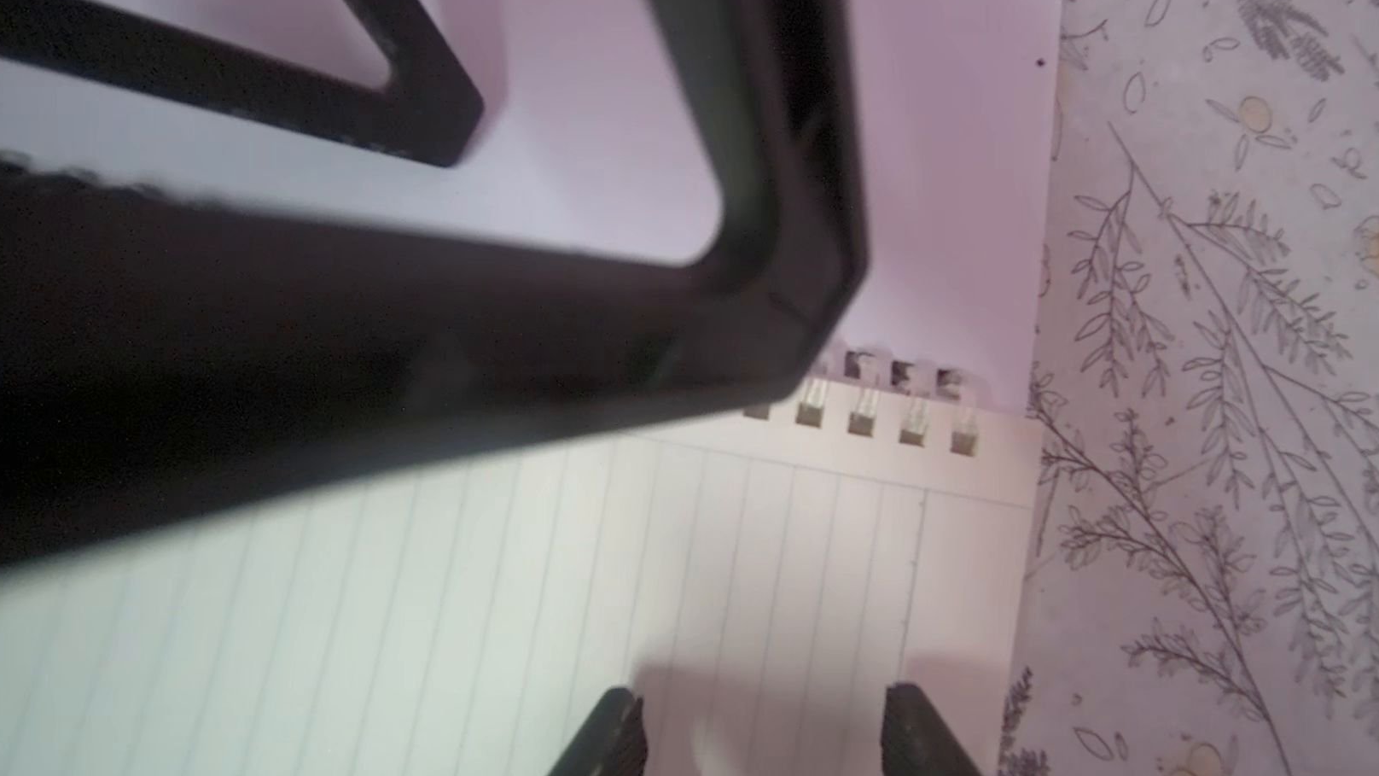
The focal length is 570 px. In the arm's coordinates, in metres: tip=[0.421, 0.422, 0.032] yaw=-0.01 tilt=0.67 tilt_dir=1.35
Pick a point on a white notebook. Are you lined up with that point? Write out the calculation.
White notebook: pixel (270, 704)
Going straight down, the gripper lands at: (751, 702)
Error right in the image ≈ -0.081 m
Error up in the image ≈ 0.002 m
Image right, in the arm's axes = (cos(yaw), sin(yaw)) = (cos(-0.01), sin(-0.01)) = (1.000, -0.010)
Image up, in the arm's axes = (-sin(yaw), cos(yaw)) = (0.010, 1.000)
Move = error right × image right + error up × image up = -0.081 × (1.000, -0.010) + 0.002 × (0.010, 1.000) = (-0.081, 0.003) m
Goal = tip + move = (0.421, 0.422) + (-0.081, 0.003) = (0.340, 0.425) m
Length of the move = √((-0.081)² + 0.003²) = 0.081 m
Lined up (within 0.02 m)? 0.081 ≥ 0.02, so no
